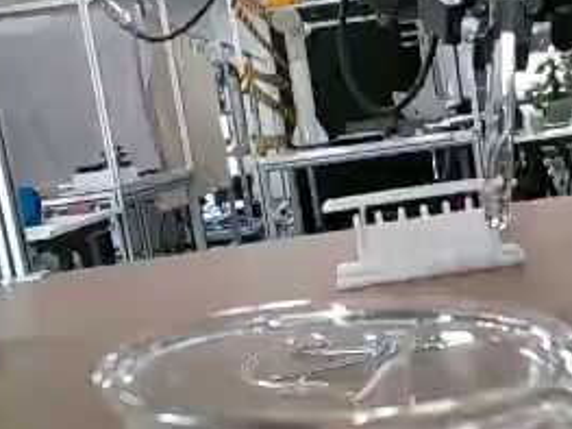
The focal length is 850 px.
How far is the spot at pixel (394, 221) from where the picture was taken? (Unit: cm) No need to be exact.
99 cm

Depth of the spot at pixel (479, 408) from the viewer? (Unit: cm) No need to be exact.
10 cm

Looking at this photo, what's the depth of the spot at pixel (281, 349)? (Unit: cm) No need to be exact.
15 cm

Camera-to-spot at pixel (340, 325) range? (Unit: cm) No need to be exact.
17 cm

